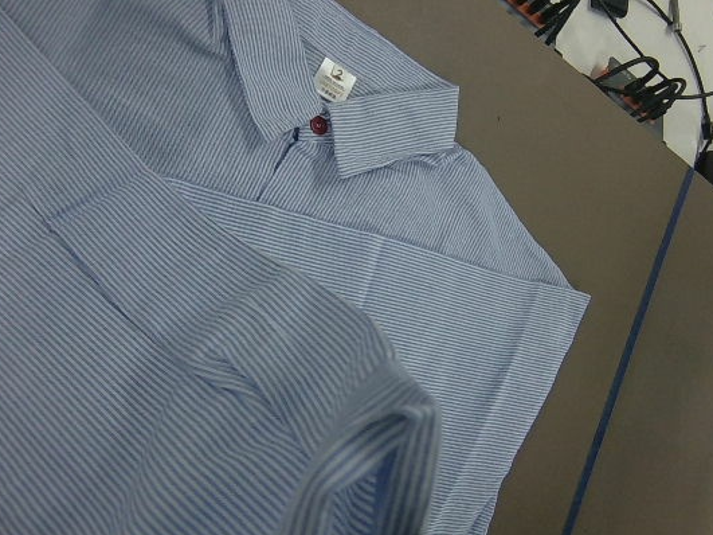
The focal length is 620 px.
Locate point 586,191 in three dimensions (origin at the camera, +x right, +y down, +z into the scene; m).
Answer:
(0.194, -0.064, 0.523)

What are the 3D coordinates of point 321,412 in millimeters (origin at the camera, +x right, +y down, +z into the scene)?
(-15, 61, 267)

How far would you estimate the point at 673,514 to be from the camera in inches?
22.84

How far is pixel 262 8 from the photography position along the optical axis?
379 mm

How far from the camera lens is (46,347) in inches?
12.87

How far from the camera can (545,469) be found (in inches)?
20.02

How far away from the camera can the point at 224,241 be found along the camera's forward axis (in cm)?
35.6

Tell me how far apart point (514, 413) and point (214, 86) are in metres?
0.318

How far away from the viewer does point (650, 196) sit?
1.832ft

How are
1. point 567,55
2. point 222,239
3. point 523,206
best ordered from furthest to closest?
1. point 567,55
2. point 523,206
3. point 222,239

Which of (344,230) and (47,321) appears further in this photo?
(344,230)

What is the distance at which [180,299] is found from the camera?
0.341 meters

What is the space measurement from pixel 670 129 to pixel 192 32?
588 mm

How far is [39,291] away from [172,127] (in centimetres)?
11.7

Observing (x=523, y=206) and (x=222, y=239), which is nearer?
(x=222, y=239)

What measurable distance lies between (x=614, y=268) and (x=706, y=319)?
136 mm

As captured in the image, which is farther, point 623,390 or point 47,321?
point 623,390

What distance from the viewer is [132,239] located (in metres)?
0.350

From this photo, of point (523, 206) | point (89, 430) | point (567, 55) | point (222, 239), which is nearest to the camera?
point (89, 430)

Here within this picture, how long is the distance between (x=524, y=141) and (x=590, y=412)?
0.235 metres

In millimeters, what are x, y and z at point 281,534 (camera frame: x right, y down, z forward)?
(-21, 73, 173)

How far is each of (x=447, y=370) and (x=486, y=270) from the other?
0.081 meters

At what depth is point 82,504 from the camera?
300mm
